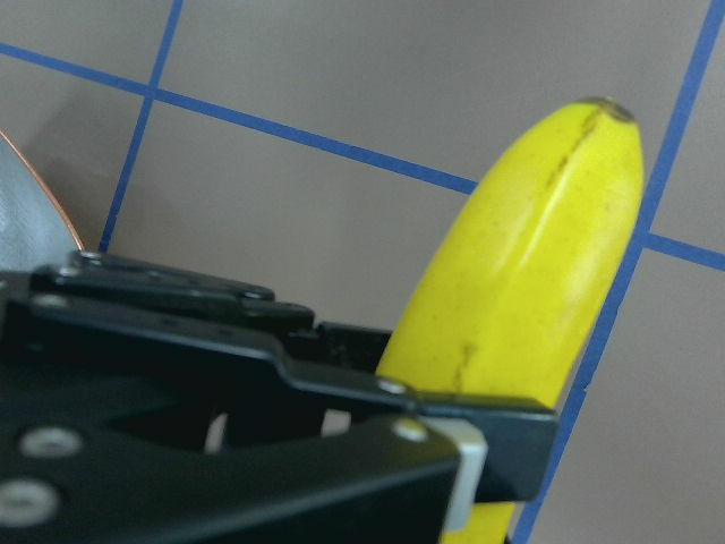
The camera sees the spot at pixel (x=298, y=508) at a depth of 62 mm.
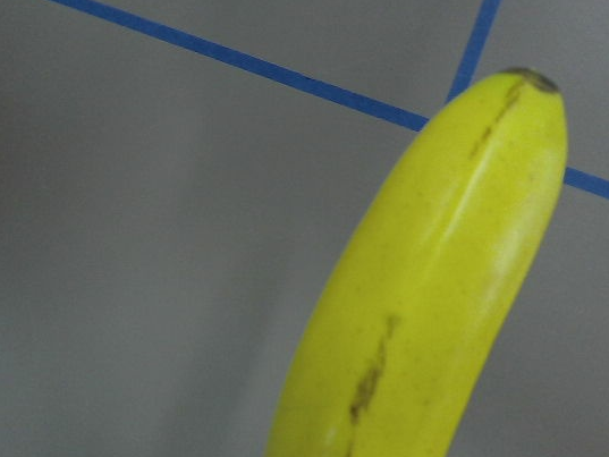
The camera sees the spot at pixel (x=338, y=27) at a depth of 347 mm.
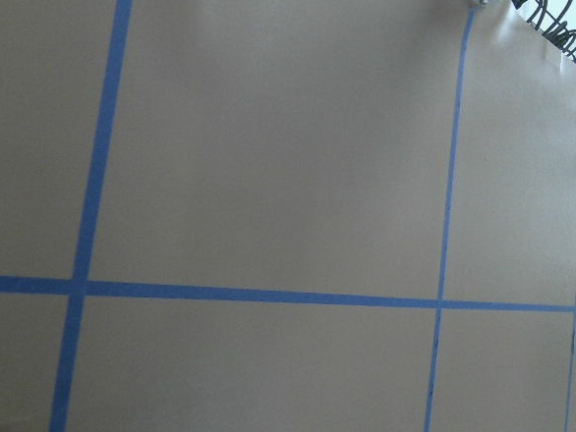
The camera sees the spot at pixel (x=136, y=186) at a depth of 318 mm.
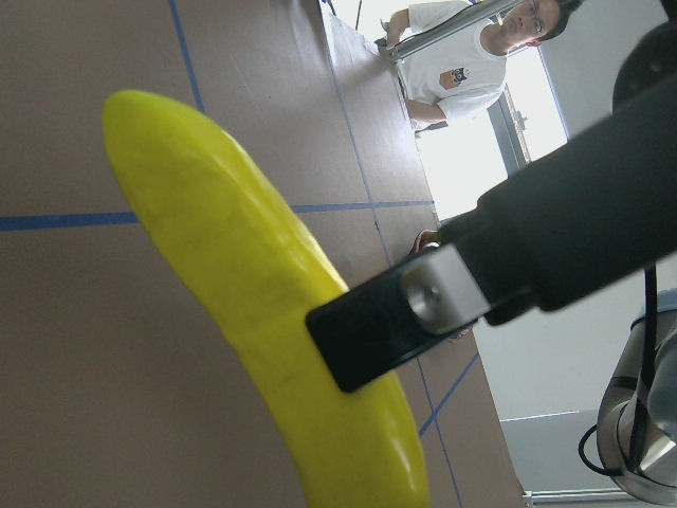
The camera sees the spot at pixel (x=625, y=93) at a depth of 152 mm.
